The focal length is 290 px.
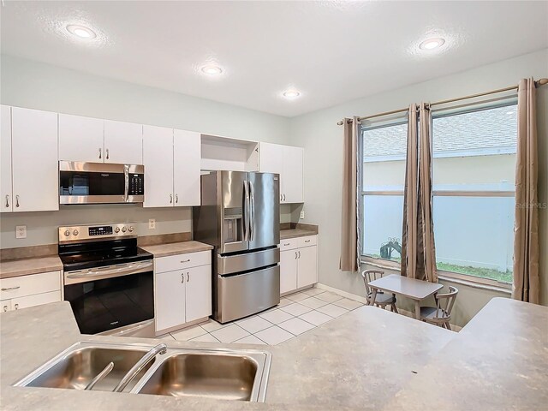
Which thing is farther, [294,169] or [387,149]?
[294,169]

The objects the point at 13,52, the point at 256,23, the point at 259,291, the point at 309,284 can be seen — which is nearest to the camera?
the point at 256,23

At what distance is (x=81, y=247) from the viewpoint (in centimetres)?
304

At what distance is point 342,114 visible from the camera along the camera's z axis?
4227 millimetres

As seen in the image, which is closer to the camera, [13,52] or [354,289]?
[13,52]

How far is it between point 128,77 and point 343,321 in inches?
129

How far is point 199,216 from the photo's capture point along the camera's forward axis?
374 cm

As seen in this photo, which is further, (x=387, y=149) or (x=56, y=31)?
(x=387, y=149)

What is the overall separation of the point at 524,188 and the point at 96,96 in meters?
4.34

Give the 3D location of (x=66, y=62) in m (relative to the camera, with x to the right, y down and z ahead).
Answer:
(-2.03, -1.39, 2.85)

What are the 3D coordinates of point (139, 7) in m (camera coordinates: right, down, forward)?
(-0.93, -1.36, 2.00)

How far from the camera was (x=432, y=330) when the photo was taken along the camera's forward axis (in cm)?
140

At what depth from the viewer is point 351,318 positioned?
5.01 feet

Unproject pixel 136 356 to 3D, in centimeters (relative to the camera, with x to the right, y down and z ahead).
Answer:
(-55, 60, 116)

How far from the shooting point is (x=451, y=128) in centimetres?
324

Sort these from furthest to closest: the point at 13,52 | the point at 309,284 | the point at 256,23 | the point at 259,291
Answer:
the point at 309,284 > the point at 259,291 > the point at 13,52 > the point at 256,23

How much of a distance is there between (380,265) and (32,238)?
3.94 m

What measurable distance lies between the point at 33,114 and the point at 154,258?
1689mm

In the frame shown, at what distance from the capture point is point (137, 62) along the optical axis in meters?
2.83

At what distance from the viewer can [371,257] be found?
13.3 ft

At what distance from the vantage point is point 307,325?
341 cm

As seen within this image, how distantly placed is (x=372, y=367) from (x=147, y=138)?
10.1 feet

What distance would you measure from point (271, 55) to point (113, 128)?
5.80 ft
